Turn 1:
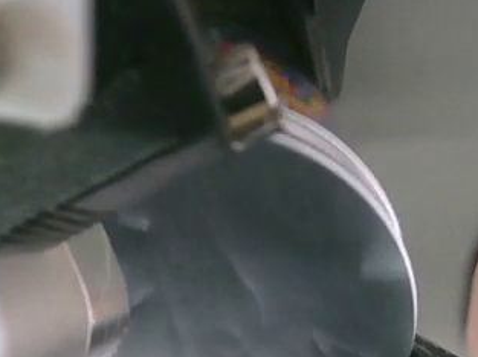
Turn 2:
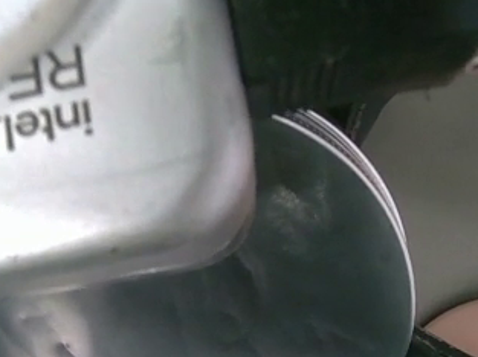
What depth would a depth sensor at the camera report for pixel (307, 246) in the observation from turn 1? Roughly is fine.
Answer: 96 millimeters
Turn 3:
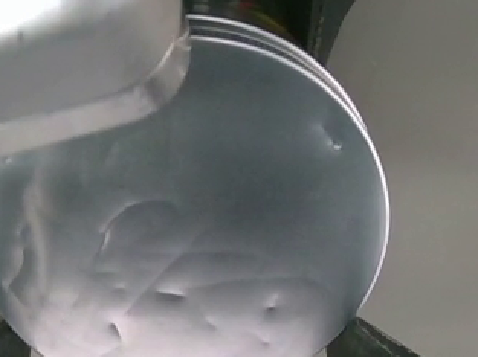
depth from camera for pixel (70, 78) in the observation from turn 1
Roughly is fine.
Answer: 33 millimeters
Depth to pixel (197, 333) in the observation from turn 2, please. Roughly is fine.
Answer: 110 millimeters
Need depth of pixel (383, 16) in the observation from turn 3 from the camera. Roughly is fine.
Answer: 206 millimeters
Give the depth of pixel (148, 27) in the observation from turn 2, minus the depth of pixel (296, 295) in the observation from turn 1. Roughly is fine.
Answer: -59 millimeters
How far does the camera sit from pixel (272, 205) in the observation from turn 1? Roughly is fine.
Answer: 94 millimeters
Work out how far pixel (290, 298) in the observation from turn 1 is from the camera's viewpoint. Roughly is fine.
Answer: 99 millimeters
